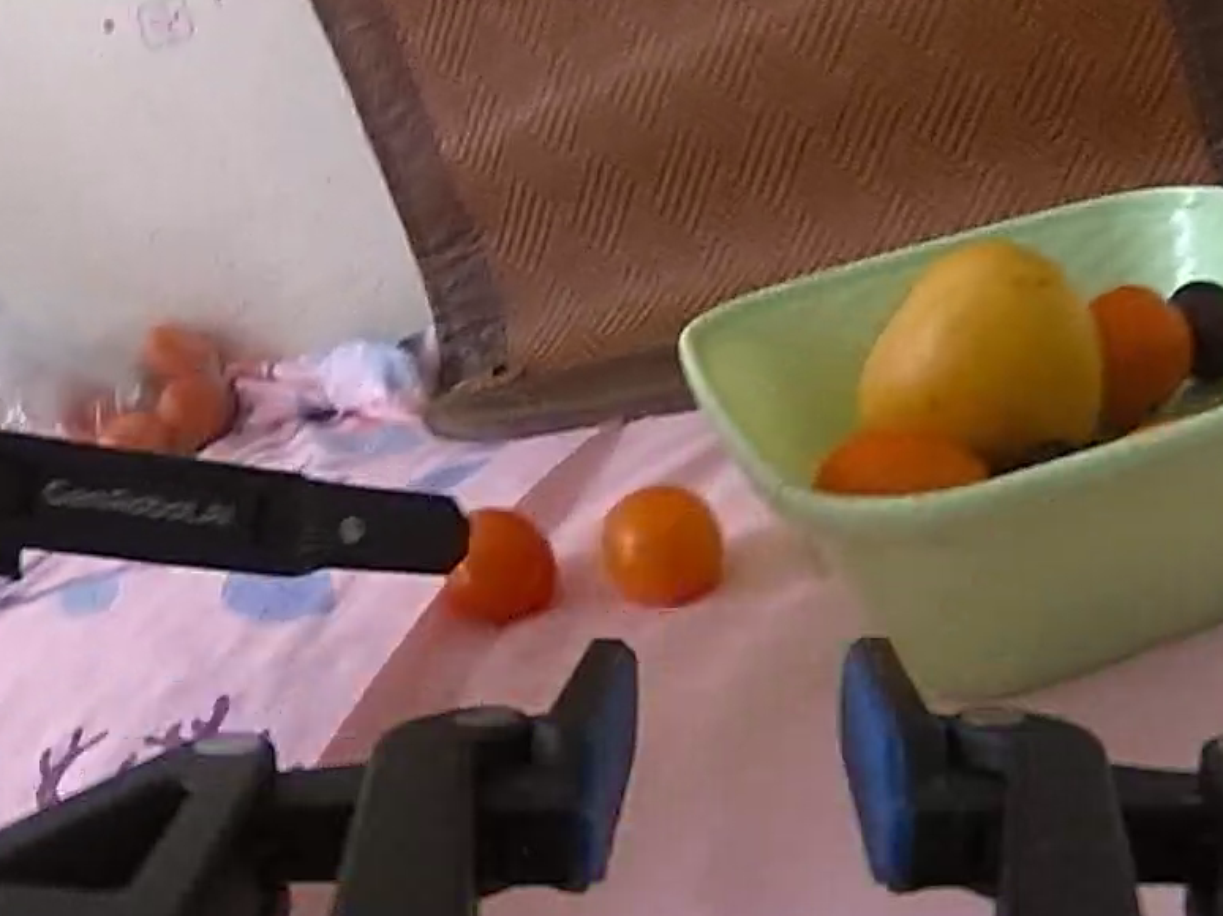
distance from camera to the orange at (659, 540)?
A. 0.141 m
B. 0.285 m
Answer: B.
Could you tell me the width of the orange at (659, 540)?
A. 0.030 m
B. 0.061 m
C. 0.014 m
D. 0.124 m
Answer: A.
How far from the camera would you say the pale green basket is?
A. 0.327 m
B. 0.202 m
Answer: B.
